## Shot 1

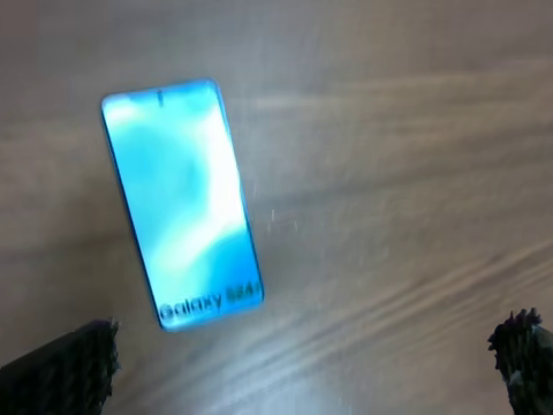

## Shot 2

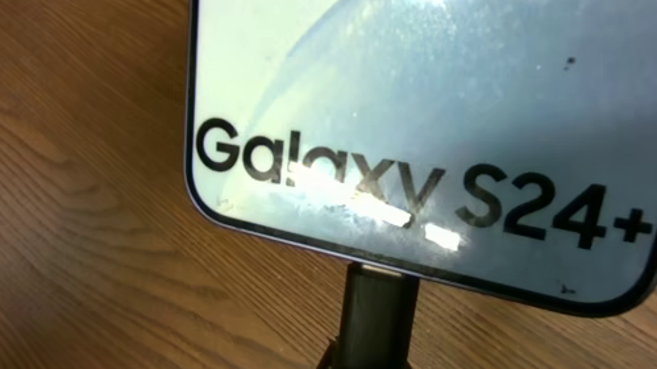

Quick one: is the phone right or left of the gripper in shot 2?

right

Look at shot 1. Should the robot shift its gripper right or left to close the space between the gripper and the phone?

left

